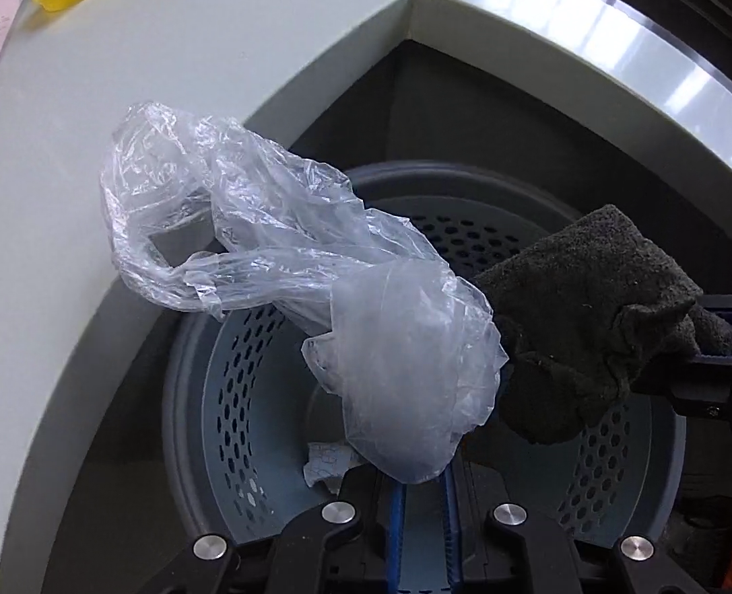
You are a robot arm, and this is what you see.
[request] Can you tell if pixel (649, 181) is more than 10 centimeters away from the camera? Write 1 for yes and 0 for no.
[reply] 1
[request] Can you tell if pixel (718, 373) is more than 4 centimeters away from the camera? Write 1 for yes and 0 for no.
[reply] 1
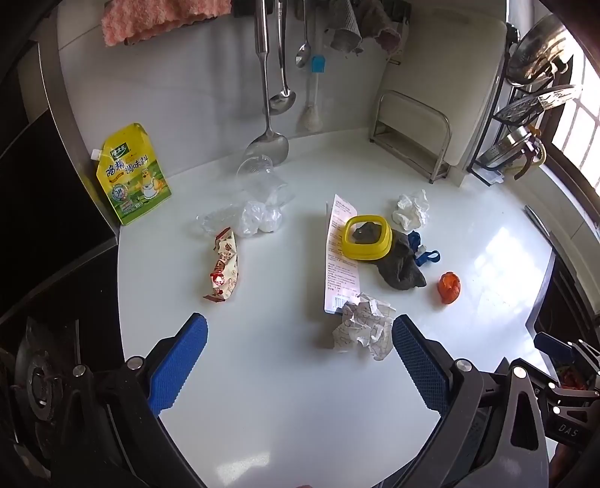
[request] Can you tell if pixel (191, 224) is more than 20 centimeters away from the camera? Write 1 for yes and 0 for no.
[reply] 1
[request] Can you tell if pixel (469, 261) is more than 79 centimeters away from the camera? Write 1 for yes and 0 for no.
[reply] 0
